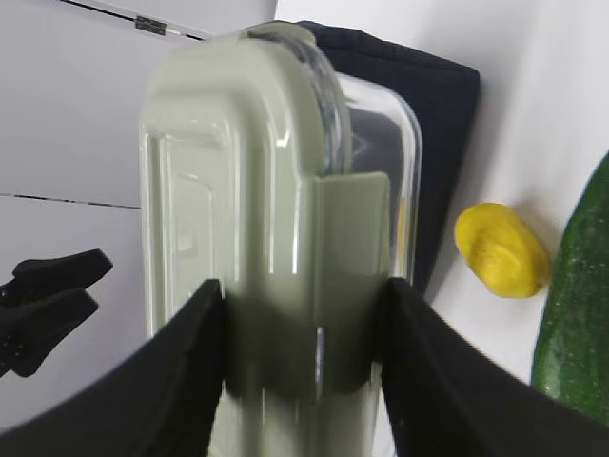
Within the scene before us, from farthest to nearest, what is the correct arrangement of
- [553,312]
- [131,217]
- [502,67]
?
[131,217] > [502,67] > [553,312]

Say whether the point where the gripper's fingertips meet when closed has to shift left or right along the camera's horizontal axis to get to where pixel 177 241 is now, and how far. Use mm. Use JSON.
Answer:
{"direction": "left", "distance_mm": 38}

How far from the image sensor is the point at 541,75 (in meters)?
0.326

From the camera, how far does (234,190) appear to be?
104 millimetres

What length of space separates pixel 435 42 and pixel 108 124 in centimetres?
54.1

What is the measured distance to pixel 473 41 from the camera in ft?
1.275

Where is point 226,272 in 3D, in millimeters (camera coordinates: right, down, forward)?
(-19, 15, 110)

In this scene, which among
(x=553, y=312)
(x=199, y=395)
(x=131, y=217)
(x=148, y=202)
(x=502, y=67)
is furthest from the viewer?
(x=131, y=217)

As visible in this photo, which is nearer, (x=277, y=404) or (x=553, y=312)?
(x=277, y=404)

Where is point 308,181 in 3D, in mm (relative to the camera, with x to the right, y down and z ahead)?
(0, -6, 91)

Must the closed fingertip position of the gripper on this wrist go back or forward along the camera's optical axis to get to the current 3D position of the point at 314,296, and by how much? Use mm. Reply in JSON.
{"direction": "back", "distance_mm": 25}

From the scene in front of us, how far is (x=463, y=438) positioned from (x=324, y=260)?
0.138ft

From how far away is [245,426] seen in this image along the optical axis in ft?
0.369

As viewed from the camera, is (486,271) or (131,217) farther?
(131,217)

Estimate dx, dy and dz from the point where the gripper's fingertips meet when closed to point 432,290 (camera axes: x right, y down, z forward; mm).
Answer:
(110, 43, 282)

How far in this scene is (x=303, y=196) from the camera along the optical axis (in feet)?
0.303

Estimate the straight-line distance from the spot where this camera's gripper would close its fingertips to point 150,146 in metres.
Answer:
0.073

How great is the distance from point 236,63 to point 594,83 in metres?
0.271

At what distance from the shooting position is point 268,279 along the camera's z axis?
101 mm

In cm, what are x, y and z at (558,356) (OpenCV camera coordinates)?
(13.7, 7.9, 25.7)

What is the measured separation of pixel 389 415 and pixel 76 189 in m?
0.765

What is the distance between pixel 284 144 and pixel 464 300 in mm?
316

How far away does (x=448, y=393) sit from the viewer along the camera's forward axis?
70 mm

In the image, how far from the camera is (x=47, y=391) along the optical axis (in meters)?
0.848

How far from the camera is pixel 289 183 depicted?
94 mm

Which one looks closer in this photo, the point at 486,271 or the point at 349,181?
the point at 349,181

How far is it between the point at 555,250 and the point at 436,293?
11.6 cm
